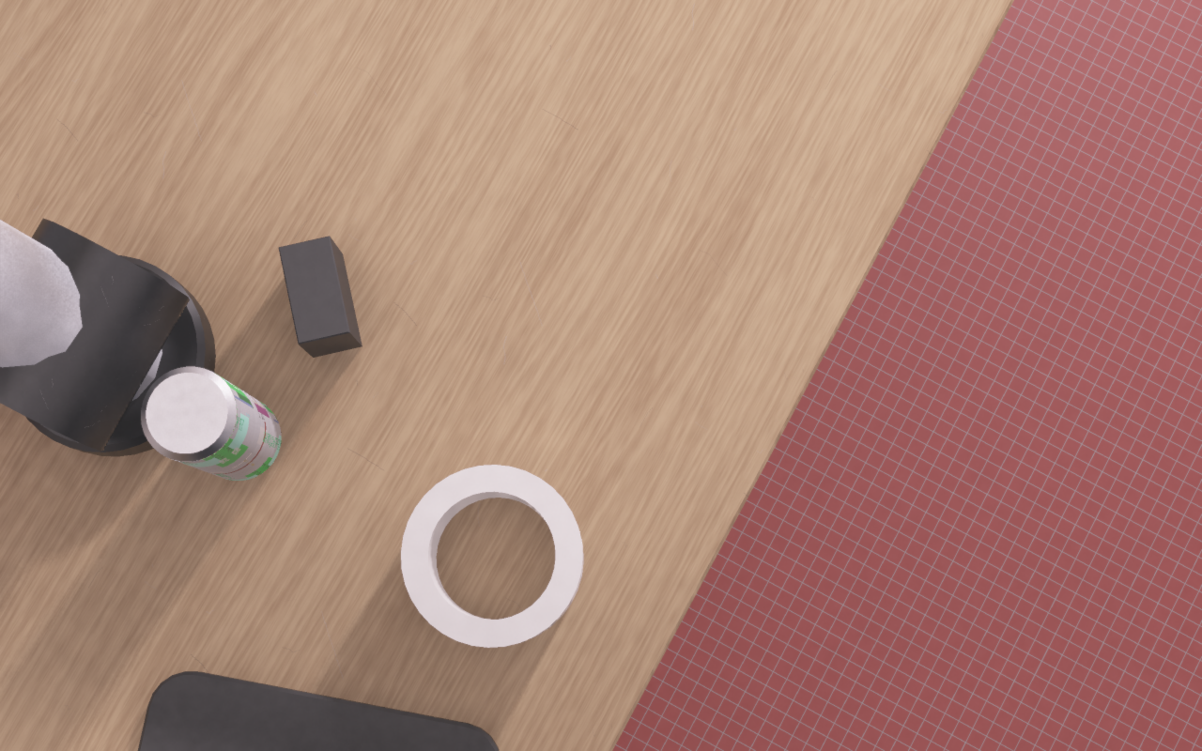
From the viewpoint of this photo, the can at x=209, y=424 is 89.1 centimeters away.
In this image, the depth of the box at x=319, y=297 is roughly 98.5 centimeters.
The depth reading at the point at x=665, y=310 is 103.7 centimeters.
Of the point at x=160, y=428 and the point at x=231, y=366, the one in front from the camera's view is the point at x=160, y=428.
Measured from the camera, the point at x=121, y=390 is 92.6 centimeters away.
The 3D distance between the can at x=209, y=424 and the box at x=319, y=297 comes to 12.8 centimeters.
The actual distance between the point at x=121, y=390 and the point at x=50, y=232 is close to 9.7 centimeters.
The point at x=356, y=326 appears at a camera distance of 102.4 centimeters.
